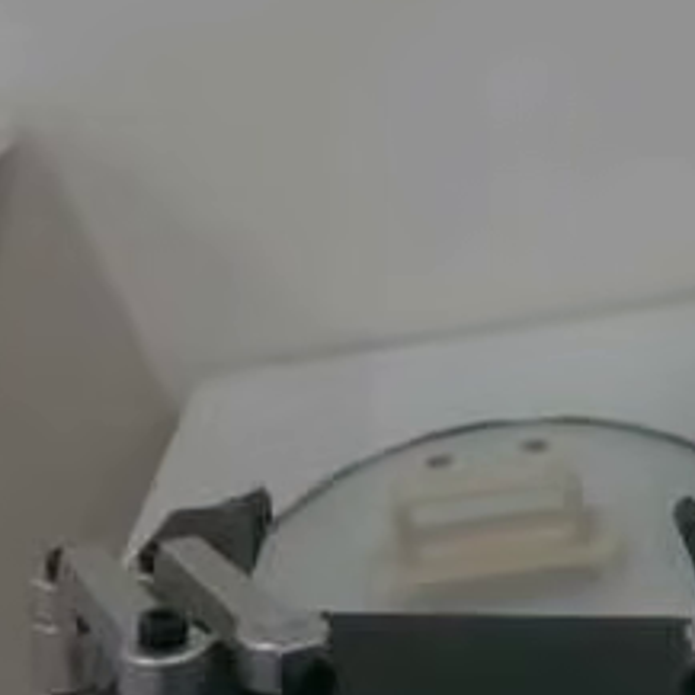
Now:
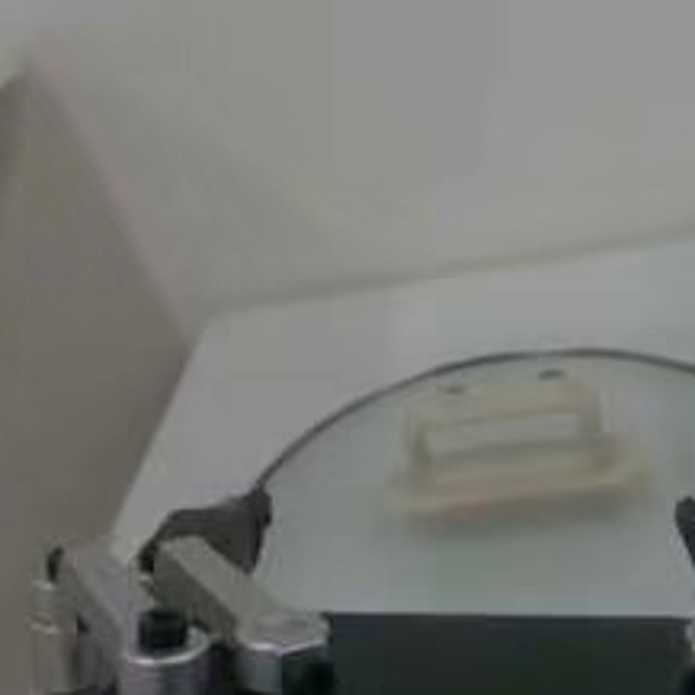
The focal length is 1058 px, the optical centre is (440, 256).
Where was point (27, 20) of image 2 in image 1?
[23, 92]
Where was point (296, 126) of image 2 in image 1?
[285, 195]
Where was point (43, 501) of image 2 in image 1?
[30, 562]
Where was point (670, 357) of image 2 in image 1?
[651, 426]
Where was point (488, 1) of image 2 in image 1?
[473, 77]
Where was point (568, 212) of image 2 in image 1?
[551, 280]
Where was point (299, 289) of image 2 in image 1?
[287, 354]
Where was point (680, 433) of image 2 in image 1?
[660, 504]
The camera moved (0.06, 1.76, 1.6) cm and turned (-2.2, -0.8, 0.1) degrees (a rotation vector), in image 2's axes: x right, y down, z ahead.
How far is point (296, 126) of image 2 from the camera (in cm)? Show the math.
Match in image 1: (285, 195)
Lens distortion: small
With the camera's turn undone = (285, 195) rotated by (2.2, 0.8, -0.1) degrees = (299, 155)
Parallax in y = 155 − 126 = 29 px
Pixels from centre = 155 − 256 = -101 px
Depth = (focal length × move down − pixels from centre × move ahead) / parallax = (1058 × 1.76 − (-101) × 1.6) / 29 = (1862.08 − (-161.6)) / 29 = 2023.68 / 29 = 69.8 cm
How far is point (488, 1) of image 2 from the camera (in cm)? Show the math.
Match in image 1: (473, 77)
Lens distortion: small
With the camera's turn undone = (473, 77) rotated by (2.2, 0.8, -0.1) degrees = (488, 35)
Parallax in y = 35 − 1 = 34 px
Pixels from centre = 35 − 256 = -221 px
Depth = (focal length × move down − pixels from centre × move ahead) / parallax = (1058 × 1.76 − (-221) × 1.6) / 34 = (1862.08 − (-353.6)) / 34 = 2215.68 / 34 = 65.2 cm
